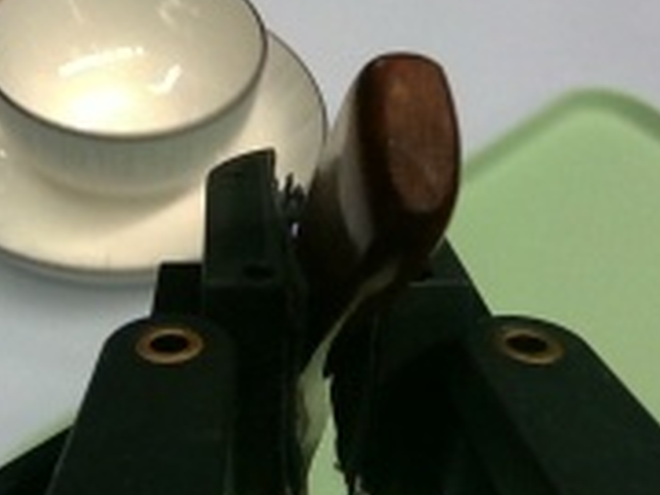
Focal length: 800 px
| depth at the spoon located at (386, 170) (mm) | 70 |
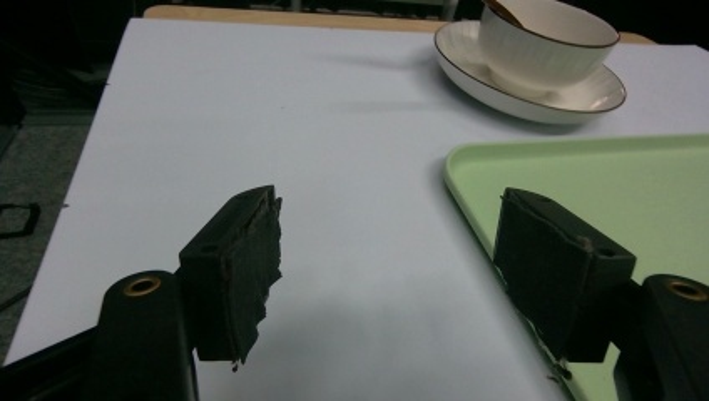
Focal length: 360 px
| depth at pixel (169, 74) (mm) | 295 |
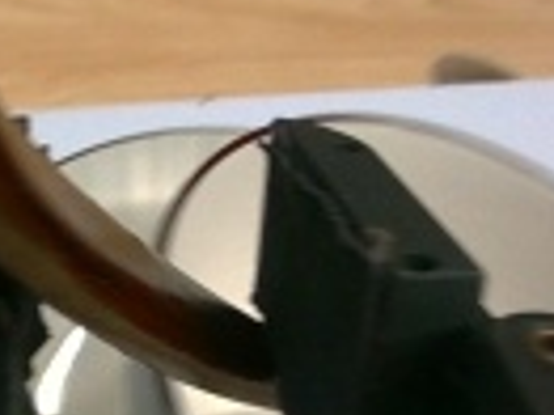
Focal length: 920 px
| depth at the brown spoon located at (14, 205) (mm) | 74 |
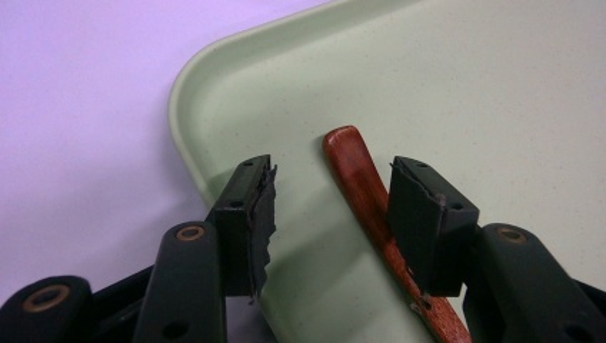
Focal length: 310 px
| depth at the green tray located at (458, 79) (mm) | 147 |
